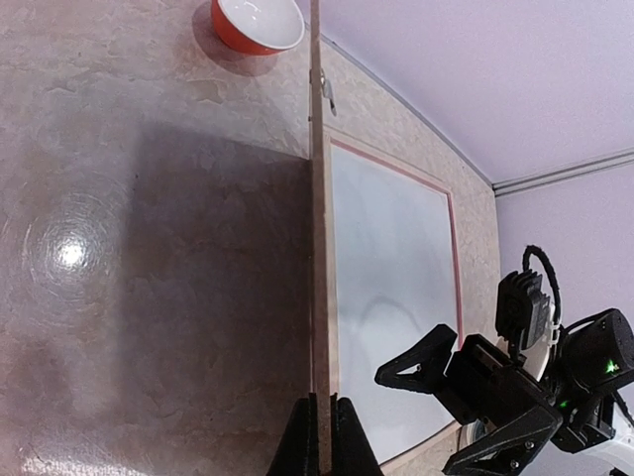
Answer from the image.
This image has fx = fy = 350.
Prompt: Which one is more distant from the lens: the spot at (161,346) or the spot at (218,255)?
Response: The spot at (218,255).

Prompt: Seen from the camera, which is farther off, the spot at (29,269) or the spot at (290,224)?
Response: The spot at (290,224).

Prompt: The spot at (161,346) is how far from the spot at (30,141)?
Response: 19.7 centimeters.

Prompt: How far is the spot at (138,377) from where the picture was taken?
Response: 23.5 centimeters.

